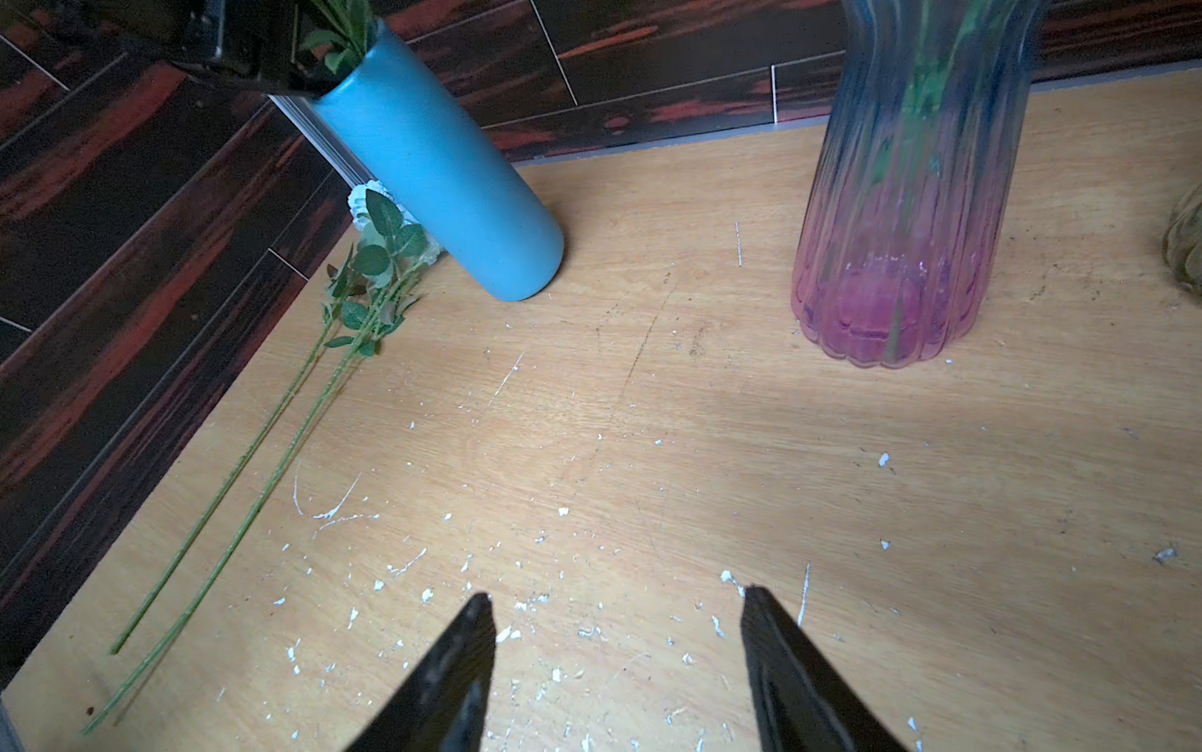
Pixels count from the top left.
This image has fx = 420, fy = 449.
1. Because of the blue vase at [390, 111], which side of the frame is the risky lane, right or left?
Left
2. Would the horizontal pixel coordinate of the centre be larger than that of the blue vase?
Yes
